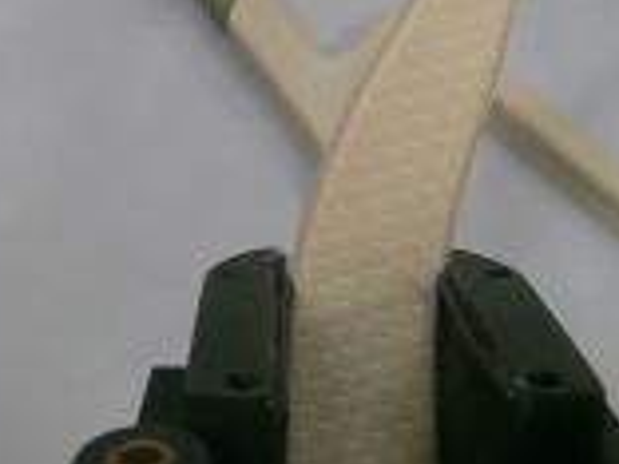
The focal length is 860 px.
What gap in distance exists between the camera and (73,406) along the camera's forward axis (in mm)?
159

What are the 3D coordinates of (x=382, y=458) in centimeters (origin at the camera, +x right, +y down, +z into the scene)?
(0.7, 2.3, 8.8)

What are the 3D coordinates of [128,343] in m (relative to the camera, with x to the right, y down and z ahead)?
(-0.035, 0.021, 0.162)

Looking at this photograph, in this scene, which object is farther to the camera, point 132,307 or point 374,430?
point 132,307

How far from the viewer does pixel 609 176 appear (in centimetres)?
17.6

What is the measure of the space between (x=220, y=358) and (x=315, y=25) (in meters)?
0.118

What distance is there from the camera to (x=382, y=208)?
0.091 meters

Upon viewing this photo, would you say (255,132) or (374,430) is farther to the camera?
(255,132)

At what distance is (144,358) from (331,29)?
78 mm

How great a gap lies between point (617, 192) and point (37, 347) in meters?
0.118

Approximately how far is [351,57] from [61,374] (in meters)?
0.086

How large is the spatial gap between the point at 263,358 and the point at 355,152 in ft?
0.087

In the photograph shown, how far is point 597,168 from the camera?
177mm

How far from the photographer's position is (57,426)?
0.516 ft

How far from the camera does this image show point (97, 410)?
0.520 feet

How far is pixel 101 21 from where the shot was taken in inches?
7.06

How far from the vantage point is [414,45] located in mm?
96

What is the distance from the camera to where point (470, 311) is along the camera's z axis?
8.6 cm

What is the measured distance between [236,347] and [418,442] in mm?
23

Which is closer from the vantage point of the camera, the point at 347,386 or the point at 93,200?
the point at 347,386

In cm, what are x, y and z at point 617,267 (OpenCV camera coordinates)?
(6.1, 0.7, 17.3)
